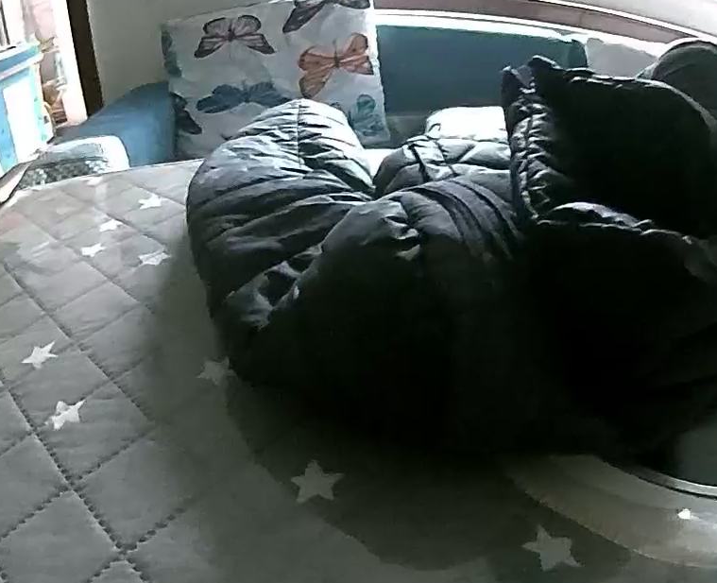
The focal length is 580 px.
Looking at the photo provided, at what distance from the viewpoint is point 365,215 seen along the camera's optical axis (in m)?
0.270

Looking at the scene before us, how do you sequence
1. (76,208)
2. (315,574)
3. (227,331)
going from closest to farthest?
1. (315,574)
2. (227,331)
3. (76,208)

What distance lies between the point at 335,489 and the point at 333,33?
1.966 meters

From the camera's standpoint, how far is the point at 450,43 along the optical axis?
2031 millimetres

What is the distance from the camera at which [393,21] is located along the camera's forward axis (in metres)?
2.050

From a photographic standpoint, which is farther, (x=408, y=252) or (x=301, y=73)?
(x=301, y=73)

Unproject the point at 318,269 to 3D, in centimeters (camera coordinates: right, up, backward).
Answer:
(-1.8, 1.0, -27.0)

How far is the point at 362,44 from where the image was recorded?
1.968 m

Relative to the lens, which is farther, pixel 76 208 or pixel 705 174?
pixel 76 208

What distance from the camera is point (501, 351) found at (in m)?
0.249

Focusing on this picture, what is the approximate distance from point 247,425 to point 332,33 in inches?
75.53

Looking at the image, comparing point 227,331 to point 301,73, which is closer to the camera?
point 227,331

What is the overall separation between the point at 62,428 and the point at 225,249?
5.92 inches

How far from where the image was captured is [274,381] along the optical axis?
30.3 cm

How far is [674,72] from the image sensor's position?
30.7 centimetres

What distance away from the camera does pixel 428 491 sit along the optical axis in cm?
27.7

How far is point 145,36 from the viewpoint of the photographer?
2.159m

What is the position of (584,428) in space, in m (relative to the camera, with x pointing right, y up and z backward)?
(0.113, -0.064, -0.267)

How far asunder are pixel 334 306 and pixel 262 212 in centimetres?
13.8

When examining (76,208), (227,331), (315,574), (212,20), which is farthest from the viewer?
(212,20)

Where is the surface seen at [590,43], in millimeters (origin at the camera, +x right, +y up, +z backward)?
(867, 991, -1956)

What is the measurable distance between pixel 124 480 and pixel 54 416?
0.272 ft

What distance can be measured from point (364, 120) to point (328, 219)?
71.21 inches
